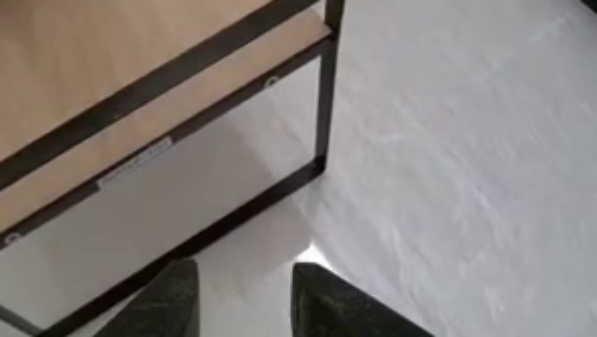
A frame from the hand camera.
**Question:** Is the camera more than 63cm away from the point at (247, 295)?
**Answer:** No

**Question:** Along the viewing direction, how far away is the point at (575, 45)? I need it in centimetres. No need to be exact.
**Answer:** It's 47cm away.

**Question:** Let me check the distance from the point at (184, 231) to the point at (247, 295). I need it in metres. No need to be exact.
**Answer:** That's roughly 0.06m.

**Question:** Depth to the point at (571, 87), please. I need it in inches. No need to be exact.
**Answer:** About 18in from the camera.

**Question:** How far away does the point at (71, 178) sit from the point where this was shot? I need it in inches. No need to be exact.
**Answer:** Somewhere near 10in.

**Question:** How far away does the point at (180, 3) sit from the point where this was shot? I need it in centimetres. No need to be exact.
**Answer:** 29cm, roughly.

